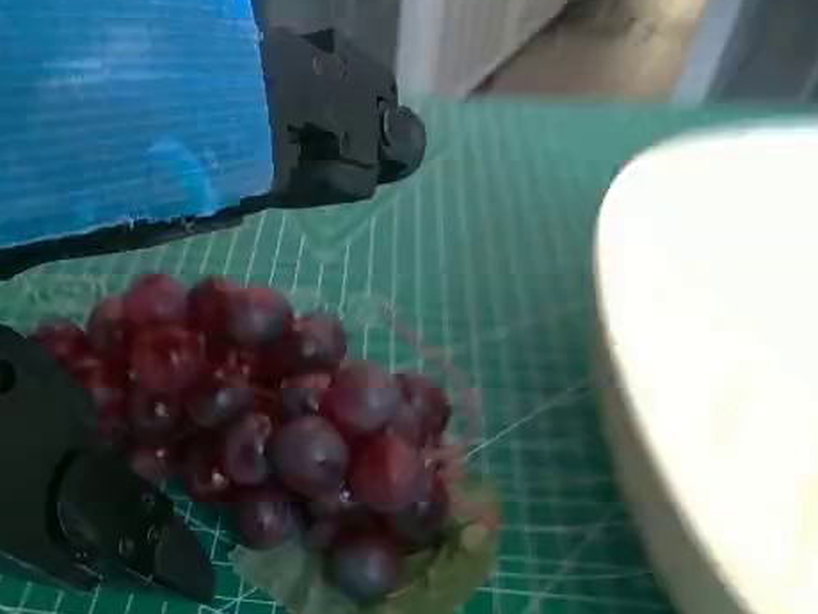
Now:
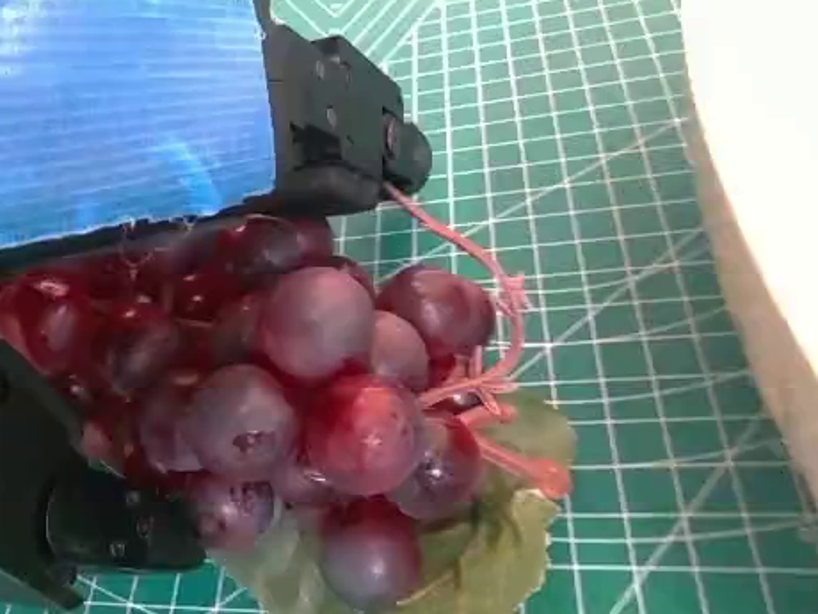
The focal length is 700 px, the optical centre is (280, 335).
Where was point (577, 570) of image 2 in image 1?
[495, 592]
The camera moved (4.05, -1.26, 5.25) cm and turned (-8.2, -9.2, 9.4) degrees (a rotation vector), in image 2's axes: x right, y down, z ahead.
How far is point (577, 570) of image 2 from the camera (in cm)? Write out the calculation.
Same point in image 1: (495, 592)
Lens distortion: small
Corrected for the turn = (495, 592) rotated by (8.2, 9.2, -9.4) degrees = (647, 449)
Disparity in y = 449 - 570 = -121 px
Pixels from centre = 449 - 335 = 114 px
Depth = (focal length * move down - pixels from centre * move ahead) / disparity = (700 * (-1.26) - 114 * 5.25) / (-121) = (-882 - 598.5) / (-121) = -1480.5 / (-121) = 12.2 cm
